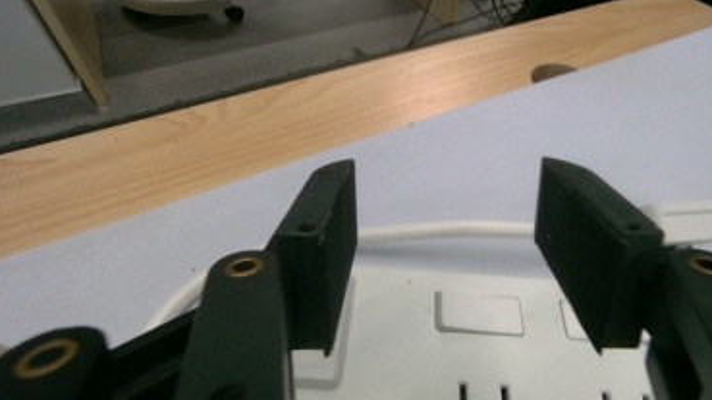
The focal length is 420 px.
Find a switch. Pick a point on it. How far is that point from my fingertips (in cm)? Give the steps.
Where the fingertips would meet: pixel (441, 192), depth ~ 11.2 cm
Switch: pixel (473, 314), depth ~ 14.1 cm
Forward = object depth - fingertip depth = 14.1 - 11.2 = 2.9 cm
Right of the fingertips ~ 1.4 cm
Down from the fingertips ~ 4.3 cm
Distance = sqrt(forward**2 + right**2 + down**2) = sqrt(2.9**2 + 1.4**2 + 4.3**2) = 5.4 cm
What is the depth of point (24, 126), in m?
1.112
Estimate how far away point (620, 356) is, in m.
0.135
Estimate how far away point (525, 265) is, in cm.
18.5
